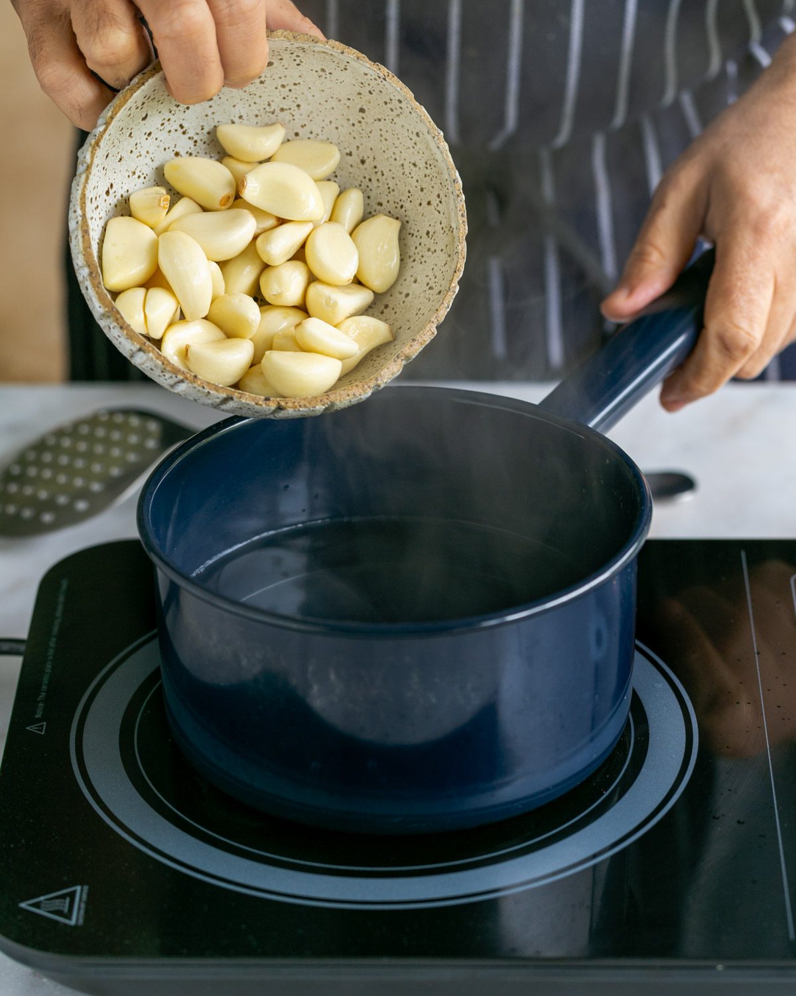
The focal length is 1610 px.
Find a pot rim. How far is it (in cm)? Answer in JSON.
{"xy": [403, 627], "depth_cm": 46.0}
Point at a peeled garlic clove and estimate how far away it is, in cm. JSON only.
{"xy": [186, 273], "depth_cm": 55.6}
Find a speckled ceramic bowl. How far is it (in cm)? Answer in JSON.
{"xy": [365, 163], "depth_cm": 61.2}
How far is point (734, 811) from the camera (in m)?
0.52
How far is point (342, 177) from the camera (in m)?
0.62
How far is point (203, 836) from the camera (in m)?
0.51
